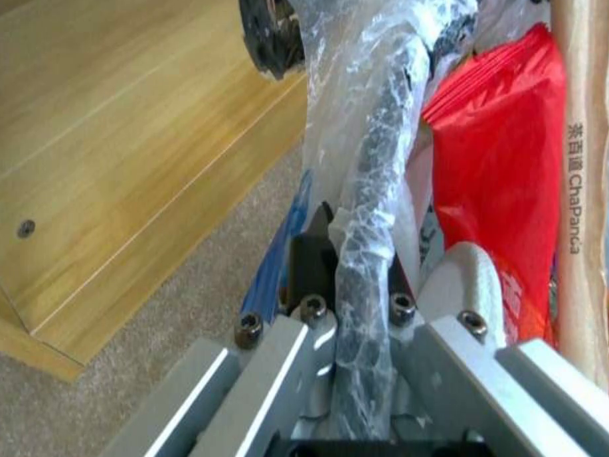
Answer this for the image: the point at (118, 139) closer to the camera than the point at (315, 50)? Return JSON.
Answer:
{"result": false}
What's the distance to the point at (226, 187) from the camera position? I need it in inches. Return JSON.
Answer:
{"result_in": 14.8}
Let me know the depth of the point at (219, 76). I need it in inches. Return JSON.
Answer:
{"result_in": 14.7}
More than 20 inches between the camera and the point at (81, 390)? Return JSON.
Answer:
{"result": false}
Is the point at (97, 98) nearer than 21 inches to the camera or not? Return JSON.
Answer:
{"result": true}
From the camera, how far is the point at (99, 186)? I need it in inches. Return JSON.
Answer:
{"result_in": 12.0}
